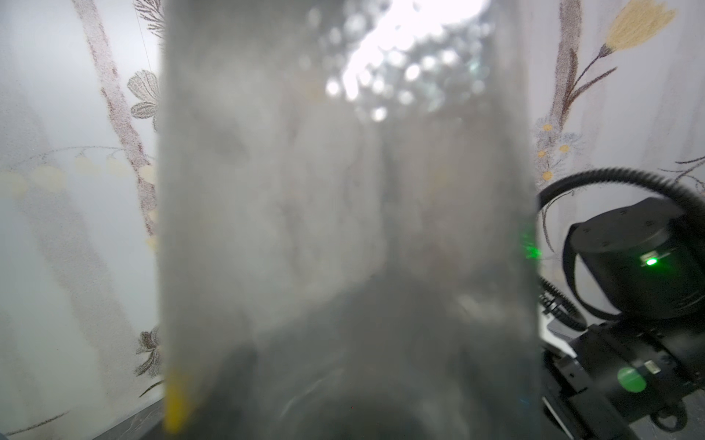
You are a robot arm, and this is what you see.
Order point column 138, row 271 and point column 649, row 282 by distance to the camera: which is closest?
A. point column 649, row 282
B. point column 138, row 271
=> A. point column 649, row 282
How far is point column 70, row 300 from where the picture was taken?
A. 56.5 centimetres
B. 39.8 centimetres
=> B. 39.8 centimetres
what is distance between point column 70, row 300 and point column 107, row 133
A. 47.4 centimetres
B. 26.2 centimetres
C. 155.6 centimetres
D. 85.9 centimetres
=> B. 26.2 centimetres
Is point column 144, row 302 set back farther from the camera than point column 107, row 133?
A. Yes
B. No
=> A. Yes
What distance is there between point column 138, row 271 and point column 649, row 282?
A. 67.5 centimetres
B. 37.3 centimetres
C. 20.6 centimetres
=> A. 67.5 centimetres
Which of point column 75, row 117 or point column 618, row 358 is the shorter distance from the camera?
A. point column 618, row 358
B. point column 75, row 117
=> A. point column 618, row 358
